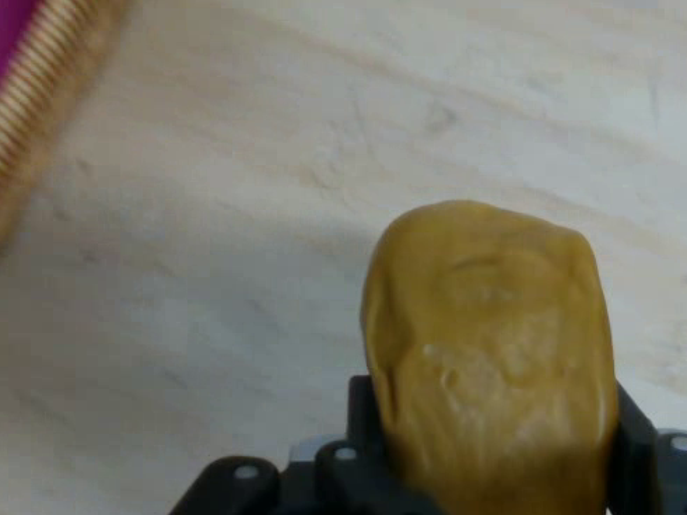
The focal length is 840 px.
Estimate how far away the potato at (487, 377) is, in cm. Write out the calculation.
Real size ~ 4.6 cm
Edges: (375, 391), (613, 362)
Size in the image = sqrt((613 - 375)**2 + (391 - 362)**2) = 240 px
Depth = focal length * real size / size in the image = 840 * 4.6 / 240 = 16.1 cm
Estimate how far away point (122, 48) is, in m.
0.285
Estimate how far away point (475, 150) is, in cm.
27.7
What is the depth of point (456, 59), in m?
0.281
